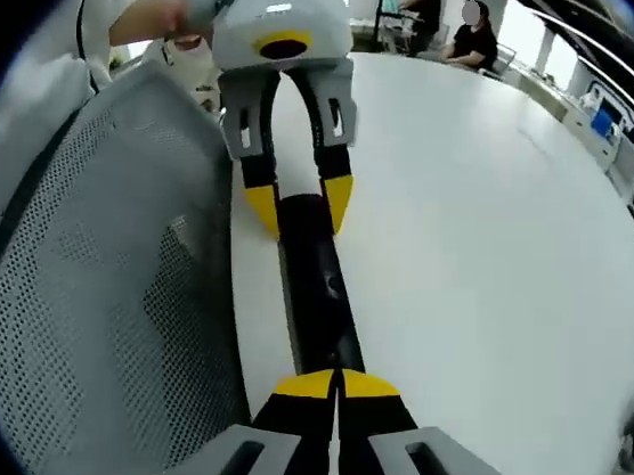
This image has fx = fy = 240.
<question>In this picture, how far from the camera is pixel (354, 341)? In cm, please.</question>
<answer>About 13.4cm.</answer>
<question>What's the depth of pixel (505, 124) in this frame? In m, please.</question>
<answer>About 0.347m.</answer>
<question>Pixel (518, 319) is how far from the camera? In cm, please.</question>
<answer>About 14.4cm.</answer>
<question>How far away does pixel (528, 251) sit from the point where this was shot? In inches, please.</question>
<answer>About 7.1in.</answer>
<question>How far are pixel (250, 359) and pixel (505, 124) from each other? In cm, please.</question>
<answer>About 57.8cm.</answer>
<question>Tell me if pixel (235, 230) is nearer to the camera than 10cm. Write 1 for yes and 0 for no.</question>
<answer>0</answer>
